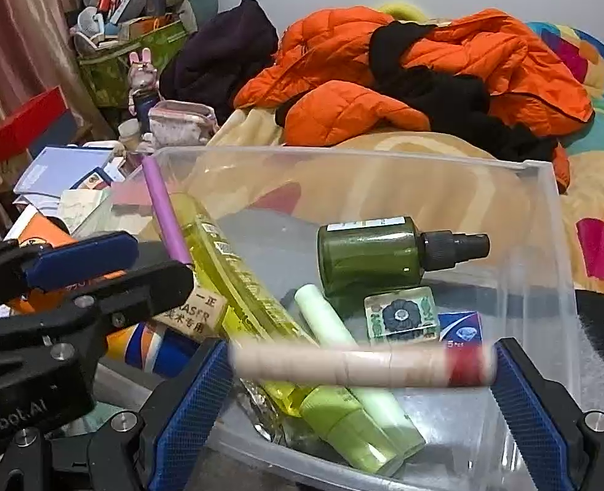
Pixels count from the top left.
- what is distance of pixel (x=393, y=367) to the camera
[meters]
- 0.102 m
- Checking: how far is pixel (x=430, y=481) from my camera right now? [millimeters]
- 135 mm
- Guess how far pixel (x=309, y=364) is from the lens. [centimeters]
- 10.7 cm
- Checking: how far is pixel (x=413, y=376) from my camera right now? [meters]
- 0.101 m
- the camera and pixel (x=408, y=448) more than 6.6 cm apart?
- Yep
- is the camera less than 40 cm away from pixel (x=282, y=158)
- Yep
